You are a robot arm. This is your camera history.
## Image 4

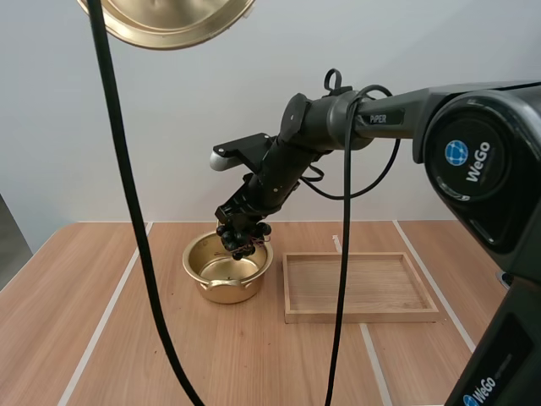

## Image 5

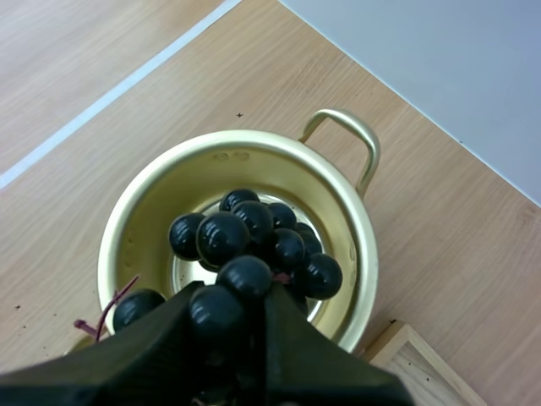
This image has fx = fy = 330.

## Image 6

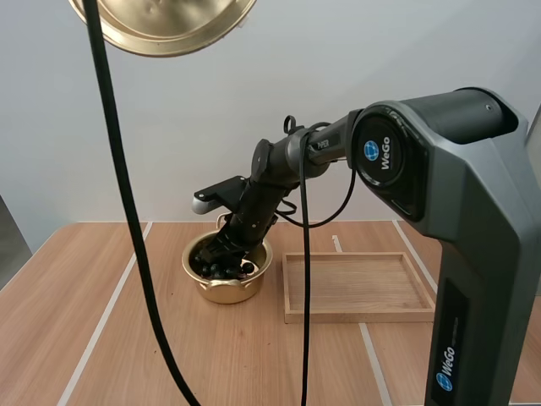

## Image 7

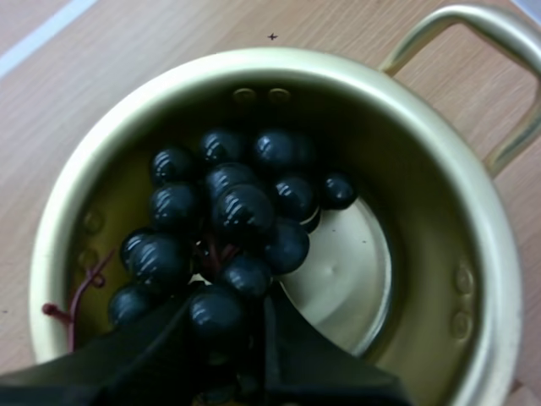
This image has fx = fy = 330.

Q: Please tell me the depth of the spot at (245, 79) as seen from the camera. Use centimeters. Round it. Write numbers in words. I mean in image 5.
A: Thirty-one centimetres.
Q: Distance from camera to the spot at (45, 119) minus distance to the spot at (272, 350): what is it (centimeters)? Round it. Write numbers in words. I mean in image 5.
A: Twenty-four centimetres.
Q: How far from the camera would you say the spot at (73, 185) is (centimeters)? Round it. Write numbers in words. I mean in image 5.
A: Twenty-nine centimetres.
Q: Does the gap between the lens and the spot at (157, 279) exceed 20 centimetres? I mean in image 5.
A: Yes.
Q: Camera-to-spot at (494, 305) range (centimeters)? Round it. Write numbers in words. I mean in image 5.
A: Twenty-four centimetres.
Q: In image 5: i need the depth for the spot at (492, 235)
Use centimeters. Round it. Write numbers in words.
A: Twenty-six centimetres.
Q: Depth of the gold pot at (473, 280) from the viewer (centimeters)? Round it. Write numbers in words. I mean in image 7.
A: Eleven centimetres.
